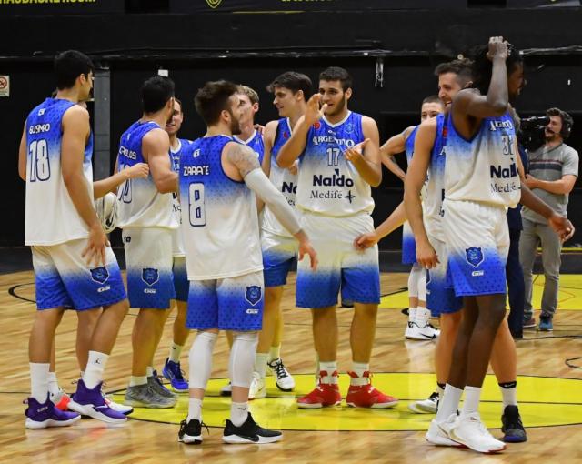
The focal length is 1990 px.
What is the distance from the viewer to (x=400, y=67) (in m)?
29.3

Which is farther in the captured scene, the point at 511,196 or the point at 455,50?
the point at 455,50

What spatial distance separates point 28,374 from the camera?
529 inches

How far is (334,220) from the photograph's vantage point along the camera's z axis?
1152 cm

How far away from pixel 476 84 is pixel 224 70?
2071 cm

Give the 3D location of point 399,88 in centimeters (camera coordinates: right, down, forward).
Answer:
(160, -211, 2939)

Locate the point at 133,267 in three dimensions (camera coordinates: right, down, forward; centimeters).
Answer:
(-93, 21, 1174)

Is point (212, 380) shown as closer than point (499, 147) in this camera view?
No

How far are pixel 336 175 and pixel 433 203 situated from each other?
98cm

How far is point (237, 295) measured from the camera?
32.6 ft

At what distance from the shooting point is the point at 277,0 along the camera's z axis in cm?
2882

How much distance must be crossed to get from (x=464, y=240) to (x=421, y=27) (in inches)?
759

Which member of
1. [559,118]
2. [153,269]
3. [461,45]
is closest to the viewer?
[153,269]

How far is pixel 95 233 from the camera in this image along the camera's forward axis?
10458 millimetres

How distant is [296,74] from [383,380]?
7.08ft

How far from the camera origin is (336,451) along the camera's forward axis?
31.4ft

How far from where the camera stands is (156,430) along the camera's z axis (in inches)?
410

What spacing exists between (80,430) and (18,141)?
21.4 metres

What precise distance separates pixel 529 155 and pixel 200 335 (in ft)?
25.5

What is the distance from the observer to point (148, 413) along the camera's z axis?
36.8ft

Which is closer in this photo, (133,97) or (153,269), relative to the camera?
(153,269)

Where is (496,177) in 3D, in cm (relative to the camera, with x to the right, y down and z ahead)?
(99, -26, 958)

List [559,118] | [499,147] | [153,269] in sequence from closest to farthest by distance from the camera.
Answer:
[499,147] < [153,269] < [559,118]
